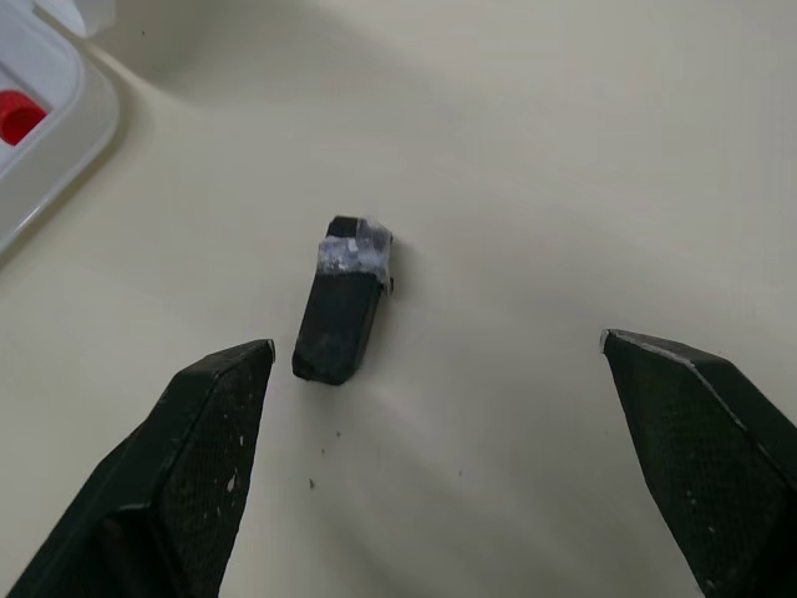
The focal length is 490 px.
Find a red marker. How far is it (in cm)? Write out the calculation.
Pixel: (20, 112)
Endpoints: (23, 94), (23, 137)
Size in the image = 137 − 94 = 43 px
Real size ≈ 1.3 cm
Distance = focal length × real size ÷ size in the image = 490 × 1.3 ÷ 43 = 14.8 cm
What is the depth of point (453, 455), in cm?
12.4
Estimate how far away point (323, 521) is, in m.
0.120
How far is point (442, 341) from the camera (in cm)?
13.2
